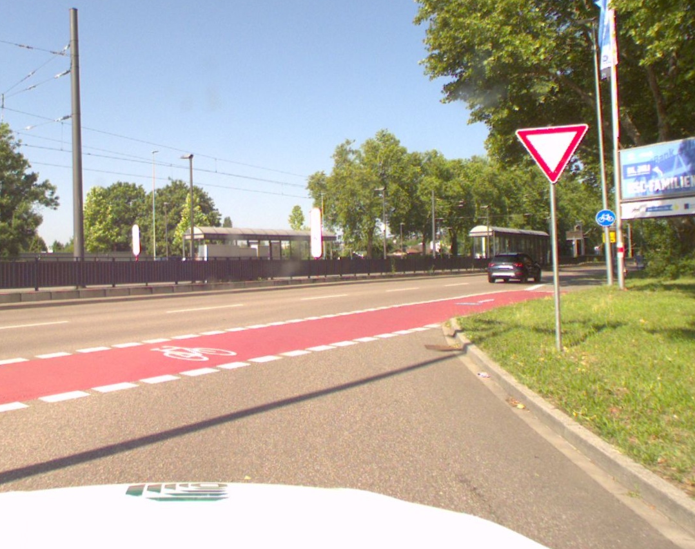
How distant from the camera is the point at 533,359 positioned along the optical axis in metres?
8.81

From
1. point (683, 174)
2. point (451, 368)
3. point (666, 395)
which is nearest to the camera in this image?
point (666, 395)

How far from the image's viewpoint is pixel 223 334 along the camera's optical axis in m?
11.7

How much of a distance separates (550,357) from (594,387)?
1.63 metres

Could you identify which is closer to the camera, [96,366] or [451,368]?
[96,366]

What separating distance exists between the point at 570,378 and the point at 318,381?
2616 mm

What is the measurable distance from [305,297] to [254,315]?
7.23 metres

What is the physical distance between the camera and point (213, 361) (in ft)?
28.8

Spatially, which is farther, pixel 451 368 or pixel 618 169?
pixel 618 169

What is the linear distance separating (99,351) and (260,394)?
3.59 m

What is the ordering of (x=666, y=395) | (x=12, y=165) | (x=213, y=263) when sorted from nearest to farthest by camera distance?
1. (x=666, y=395)
2. (x=213, y=263)
3. (x=12, y=165)

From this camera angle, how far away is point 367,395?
7.04m

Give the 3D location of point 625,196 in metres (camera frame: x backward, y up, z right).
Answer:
(-22.04, 2.41, 7.88)

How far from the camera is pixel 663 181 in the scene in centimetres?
2122

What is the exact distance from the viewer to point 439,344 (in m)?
11.2

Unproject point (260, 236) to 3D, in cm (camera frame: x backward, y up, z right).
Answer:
(-4386, 262, -631)

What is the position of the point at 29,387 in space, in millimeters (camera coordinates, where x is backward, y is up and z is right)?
(-6388, -1282, -3535)

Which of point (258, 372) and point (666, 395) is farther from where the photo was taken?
point (258, 372)

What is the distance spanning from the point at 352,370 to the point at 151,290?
12.8 meters

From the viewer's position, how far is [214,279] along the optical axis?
22.6 metres

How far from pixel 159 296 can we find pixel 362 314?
734 centimetres

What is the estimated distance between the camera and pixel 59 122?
18.0m

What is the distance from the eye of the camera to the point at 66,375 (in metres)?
7.05
